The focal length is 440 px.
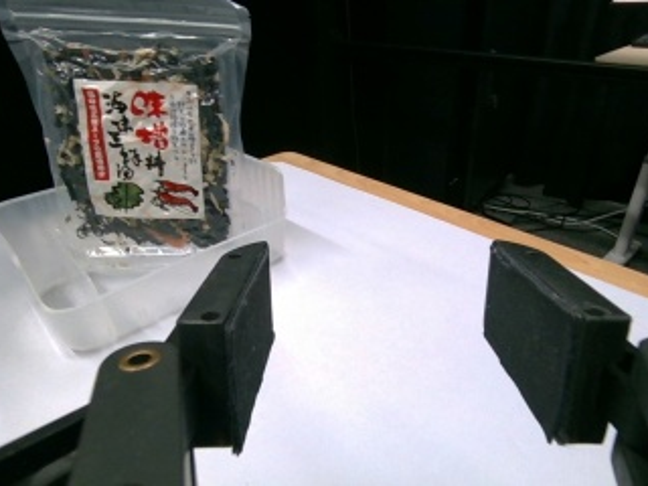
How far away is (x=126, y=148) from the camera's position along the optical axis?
1.262 ft

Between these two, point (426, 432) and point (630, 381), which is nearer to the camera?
point (630, 381)

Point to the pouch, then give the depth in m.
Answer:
[136,132], 0.380 m

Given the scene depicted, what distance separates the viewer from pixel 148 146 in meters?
0.385

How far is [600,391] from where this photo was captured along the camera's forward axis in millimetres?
69

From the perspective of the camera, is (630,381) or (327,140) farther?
(327,140)

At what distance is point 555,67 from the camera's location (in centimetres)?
99.8

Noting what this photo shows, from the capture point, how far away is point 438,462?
25.9 cm

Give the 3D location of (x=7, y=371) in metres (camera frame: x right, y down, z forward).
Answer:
(-0.240, 0.098, 0.341)

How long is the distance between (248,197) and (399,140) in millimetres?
1437

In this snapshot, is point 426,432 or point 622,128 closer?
point 426,432

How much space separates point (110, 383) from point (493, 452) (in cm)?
26.4

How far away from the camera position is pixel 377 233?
0.501 metres

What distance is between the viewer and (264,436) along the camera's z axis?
0.280m

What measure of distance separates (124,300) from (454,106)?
4.878 feet

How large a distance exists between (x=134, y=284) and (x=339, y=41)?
134.5 centimetres

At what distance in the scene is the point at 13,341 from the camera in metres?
0.372

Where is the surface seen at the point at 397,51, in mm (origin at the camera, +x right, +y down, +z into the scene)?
(222, -572, 1304)
